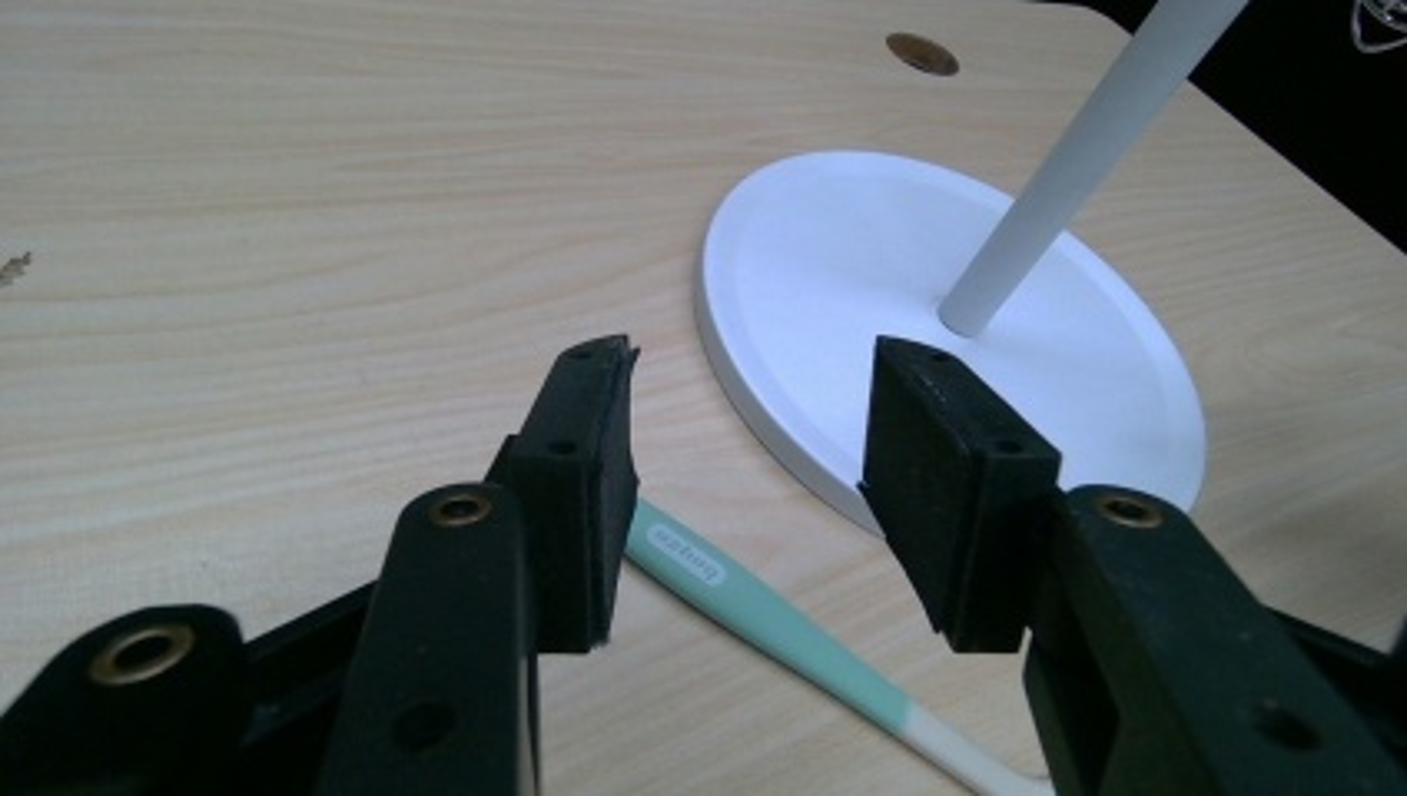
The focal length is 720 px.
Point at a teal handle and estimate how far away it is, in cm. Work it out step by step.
Location: (695, 572)
Edge pixels: (750, 642), (781, 599)
Span in the image = √((781 − 750)² + (642 − 599)²) = 53 px
Actual span ≈ 1.4 cm
Depth = focal length × actual span / span in the image = 720 × 1.4 / 53 = 19.0 cm
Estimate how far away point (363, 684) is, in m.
0.052
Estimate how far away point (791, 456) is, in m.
0.230
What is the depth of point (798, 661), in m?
0.191
